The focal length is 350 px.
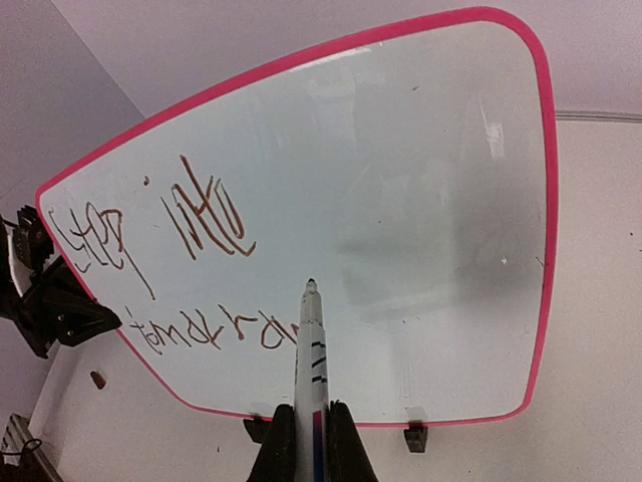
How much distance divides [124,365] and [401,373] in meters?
0.434

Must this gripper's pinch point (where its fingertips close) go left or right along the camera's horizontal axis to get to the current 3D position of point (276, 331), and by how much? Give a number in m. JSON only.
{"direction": "left", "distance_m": 0.027}

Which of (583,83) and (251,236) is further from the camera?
(583,83)

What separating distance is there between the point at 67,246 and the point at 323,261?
0.217m

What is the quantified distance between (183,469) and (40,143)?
0.657 meters

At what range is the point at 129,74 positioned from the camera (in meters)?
0.648

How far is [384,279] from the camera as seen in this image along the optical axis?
177mm

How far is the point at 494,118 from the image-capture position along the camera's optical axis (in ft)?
0.392

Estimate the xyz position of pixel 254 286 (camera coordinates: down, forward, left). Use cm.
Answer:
(2.7, 20.3, 3.5)

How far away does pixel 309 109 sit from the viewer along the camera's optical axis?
0.450 ft

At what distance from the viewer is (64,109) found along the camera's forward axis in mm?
577

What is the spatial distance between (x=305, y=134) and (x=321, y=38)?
0.426 metres

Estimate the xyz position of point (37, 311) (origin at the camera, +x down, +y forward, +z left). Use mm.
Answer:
(65, 248, 258)

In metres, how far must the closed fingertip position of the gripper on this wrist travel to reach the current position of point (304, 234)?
0.097

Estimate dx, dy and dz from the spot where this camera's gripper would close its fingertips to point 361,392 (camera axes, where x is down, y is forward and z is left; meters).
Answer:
(0.061, 0.147, -0.034)

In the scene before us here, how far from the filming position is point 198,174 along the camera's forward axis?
168 millimetres

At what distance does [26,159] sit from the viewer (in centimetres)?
51.4

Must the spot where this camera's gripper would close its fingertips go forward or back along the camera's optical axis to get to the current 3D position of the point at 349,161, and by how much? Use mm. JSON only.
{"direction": "forward", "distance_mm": 52}

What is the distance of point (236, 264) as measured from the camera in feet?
0.647

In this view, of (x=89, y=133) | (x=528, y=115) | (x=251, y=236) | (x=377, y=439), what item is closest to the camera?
(x=528, y=115)

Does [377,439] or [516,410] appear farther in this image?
[377,439]

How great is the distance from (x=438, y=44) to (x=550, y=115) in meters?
0.054

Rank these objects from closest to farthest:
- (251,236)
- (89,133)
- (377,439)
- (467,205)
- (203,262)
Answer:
(467,205), (251,236), (203,262), (377,439), (89,133)

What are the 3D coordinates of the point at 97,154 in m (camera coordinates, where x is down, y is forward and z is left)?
(-0.052, 0.176, 0.129)

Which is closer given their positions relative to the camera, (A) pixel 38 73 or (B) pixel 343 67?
(B) pixel 343 67

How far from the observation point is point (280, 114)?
141mm

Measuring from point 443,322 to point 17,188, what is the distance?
74.4cm
